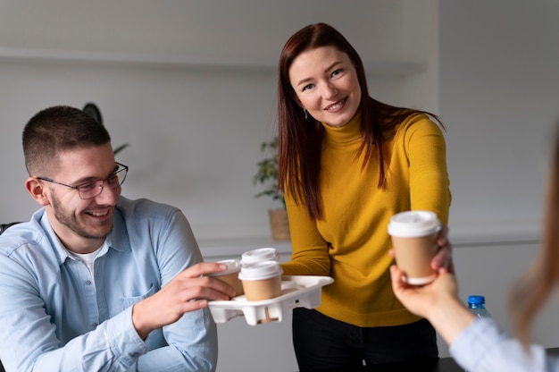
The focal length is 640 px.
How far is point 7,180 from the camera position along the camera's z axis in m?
3.15

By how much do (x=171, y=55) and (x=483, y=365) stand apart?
251 centimetres

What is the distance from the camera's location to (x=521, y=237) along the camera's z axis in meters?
3.12

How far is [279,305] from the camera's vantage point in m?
1.23

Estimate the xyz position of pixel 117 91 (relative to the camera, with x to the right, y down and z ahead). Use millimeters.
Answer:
(-822, -478, 3268)

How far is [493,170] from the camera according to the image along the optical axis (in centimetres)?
348

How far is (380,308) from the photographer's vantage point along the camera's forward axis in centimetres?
171

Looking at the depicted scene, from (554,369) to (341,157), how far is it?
957 millimetres

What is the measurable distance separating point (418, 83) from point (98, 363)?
2.63 metres

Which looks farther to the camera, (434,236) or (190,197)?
(190,197)

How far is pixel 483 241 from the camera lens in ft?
10.1

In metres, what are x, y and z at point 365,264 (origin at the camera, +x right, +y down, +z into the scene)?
(0.23, 0.21, 1.71)

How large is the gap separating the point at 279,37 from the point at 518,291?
2904 mm

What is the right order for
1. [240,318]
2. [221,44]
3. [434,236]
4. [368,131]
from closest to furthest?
[434,236] → [368,131] → [240,318] → [221,44]

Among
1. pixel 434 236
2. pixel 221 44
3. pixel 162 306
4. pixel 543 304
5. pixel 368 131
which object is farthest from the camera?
pixel 221 44

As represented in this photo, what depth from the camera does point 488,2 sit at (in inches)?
133

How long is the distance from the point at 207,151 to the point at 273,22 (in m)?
0.78

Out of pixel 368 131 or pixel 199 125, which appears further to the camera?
pixel 199 125

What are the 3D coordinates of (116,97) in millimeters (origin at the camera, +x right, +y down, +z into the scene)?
(-826, -446, 3266)

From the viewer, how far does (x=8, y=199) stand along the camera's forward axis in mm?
3164

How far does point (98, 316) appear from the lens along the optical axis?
5.16ft

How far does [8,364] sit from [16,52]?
1.92 meters

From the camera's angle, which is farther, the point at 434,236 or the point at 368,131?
the point at 368,131
